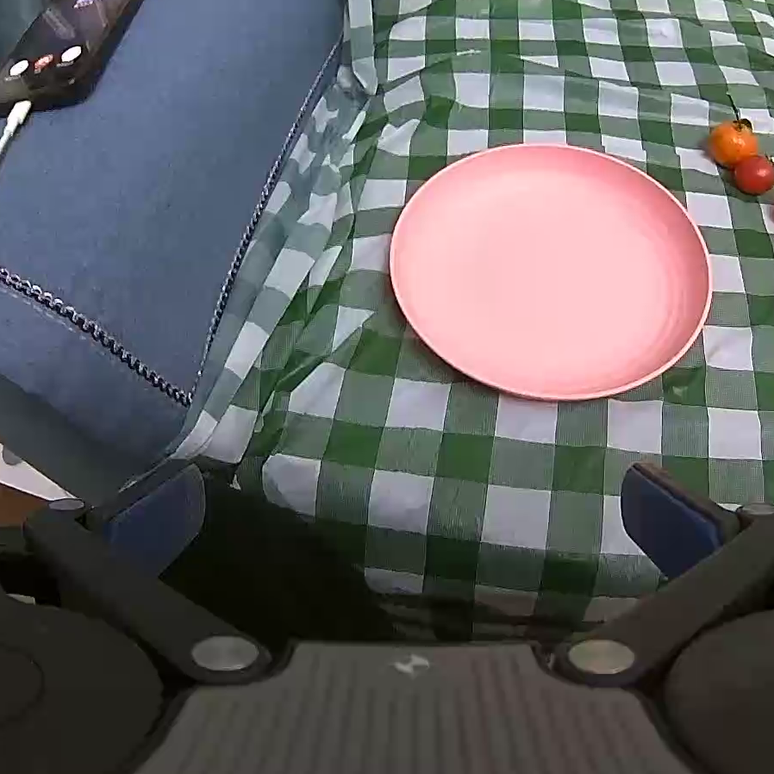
Measured in 3D, the distance from the pink plate located at 546,271 to the phone located at 57,60 is 31.9 cm.
The pink plate is approximately 19.6 cm in width.
The camera is separated from the pink plate by 39.5 cm.
